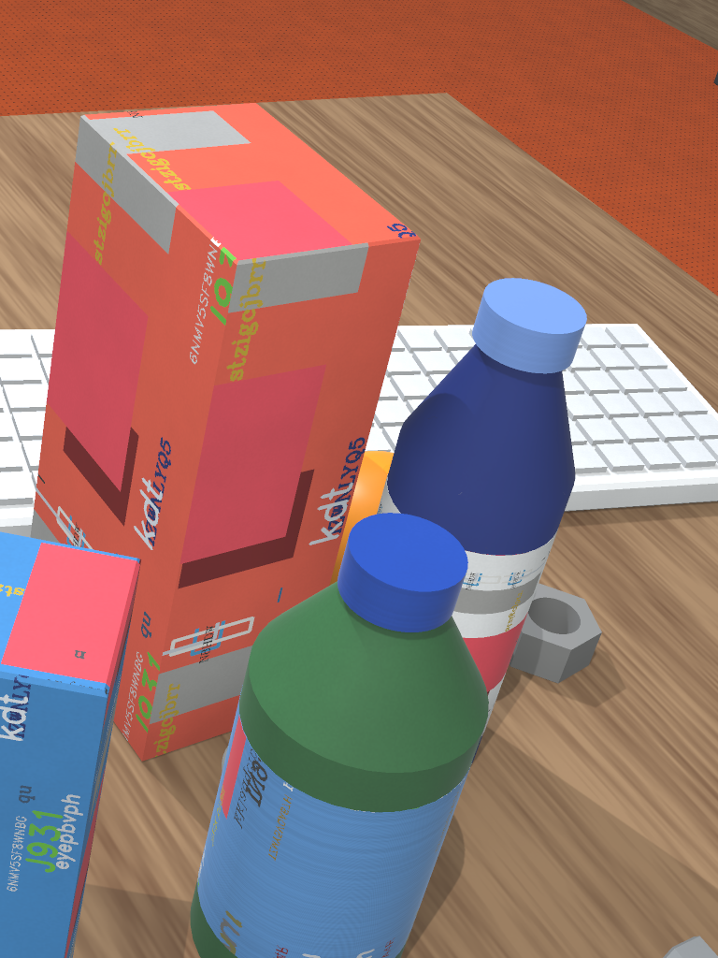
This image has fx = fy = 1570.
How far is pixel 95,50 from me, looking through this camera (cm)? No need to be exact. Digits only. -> 310
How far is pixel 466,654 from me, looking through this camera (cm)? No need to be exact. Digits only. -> 40
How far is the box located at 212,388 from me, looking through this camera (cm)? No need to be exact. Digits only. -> 42
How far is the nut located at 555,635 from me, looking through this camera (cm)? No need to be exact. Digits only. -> 57
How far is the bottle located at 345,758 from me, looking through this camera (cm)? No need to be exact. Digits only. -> 38
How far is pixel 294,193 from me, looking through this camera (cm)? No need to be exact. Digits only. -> 44
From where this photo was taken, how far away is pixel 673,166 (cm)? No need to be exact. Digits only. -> 326
